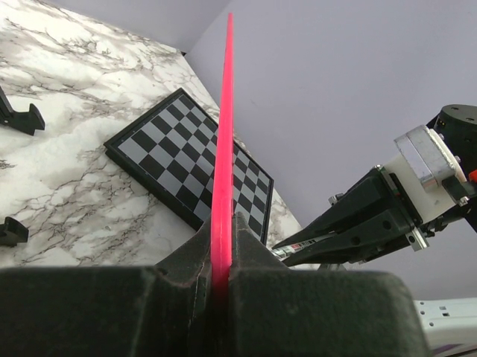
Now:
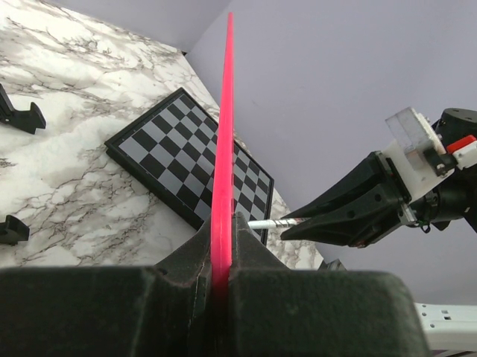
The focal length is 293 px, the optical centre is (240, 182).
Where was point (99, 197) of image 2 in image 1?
[98, 198]
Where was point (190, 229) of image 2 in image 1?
[189, 230]
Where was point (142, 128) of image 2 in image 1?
[142, 129]
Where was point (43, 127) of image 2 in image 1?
[42, 128]
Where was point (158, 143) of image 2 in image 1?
[157, 143]
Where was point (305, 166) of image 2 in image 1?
[305, 167]
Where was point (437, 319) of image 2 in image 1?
[436, 317]
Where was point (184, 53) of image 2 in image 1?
[183, 54]
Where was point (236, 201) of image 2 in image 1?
[236, 201]
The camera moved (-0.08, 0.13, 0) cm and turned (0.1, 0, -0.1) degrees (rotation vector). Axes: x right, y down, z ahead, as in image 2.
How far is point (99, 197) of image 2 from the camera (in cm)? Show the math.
In image 1: (98, 198)
Lens distortion: small
Without the rotation = (98, 198) rotated by (-0.1, 0, 0.1) degrees = (98, 198)
Disparity in x = 98 - 99 = -1 px, too small to triangulate
Estimated depth ≈ 36.2 cm
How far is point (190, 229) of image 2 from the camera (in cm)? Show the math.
In image 1: (189, 230)
Lens distortion: small
Without the rotation = (189, 230) rotated by (-0.1, 0, 0.1) degrees = (189, 230)
Disparity in x = 189 - 190 = -1 px, too small to triangulate
Estimated depth ≈ 45.0 cm
